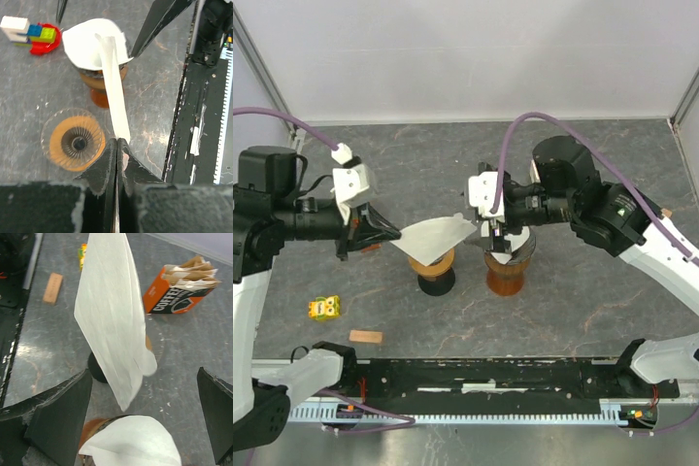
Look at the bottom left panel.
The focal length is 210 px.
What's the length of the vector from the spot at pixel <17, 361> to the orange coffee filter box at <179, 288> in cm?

36.7 centimetres

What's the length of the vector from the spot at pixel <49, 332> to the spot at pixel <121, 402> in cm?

36.8 centimetres

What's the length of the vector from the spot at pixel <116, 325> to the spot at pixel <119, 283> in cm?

2.5 centimetres

